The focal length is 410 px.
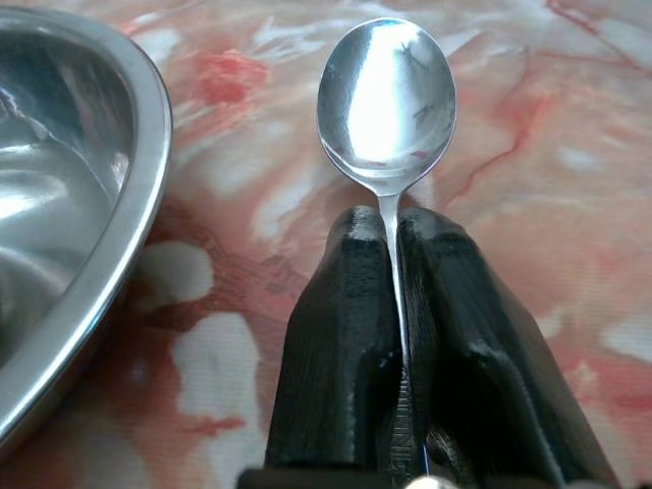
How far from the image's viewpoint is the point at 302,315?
0.067m

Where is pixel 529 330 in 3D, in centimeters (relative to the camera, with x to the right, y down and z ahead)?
(3.2, 1.5, 6.3)

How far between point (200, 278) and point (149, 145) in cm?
4.4

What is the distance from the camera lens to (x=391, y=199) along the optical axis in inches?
4.83

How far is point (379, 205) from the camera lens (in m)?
0.122

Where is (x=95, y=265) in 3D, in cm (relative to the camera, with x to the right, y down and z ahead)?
(-3.7, 0.5, 6.6)

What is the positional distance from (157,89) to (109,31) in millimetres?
31

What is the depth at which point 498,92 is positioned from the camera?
17.3 cm

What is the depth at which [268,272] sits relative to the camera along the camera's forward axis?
11.5cm

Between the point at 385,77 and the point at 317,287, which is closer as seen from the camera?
the point at 317,287

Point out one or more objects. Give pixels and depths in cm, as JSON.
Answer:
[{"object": "spoon", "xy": [386, 94], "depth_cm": 12.5}]

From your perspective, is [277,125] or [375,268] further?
[277,125]

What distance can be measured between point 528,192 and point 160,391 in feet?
0.400

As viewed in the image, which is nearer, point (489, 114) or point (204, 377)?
point (204, 377)

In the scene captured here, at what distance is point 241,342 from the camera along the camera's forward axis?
10.1cm

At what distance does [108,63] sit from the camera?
0.332 feet

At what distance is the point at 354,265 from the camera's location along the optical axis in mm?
71

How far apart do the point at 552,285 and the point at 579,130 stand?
7.7 centimetres
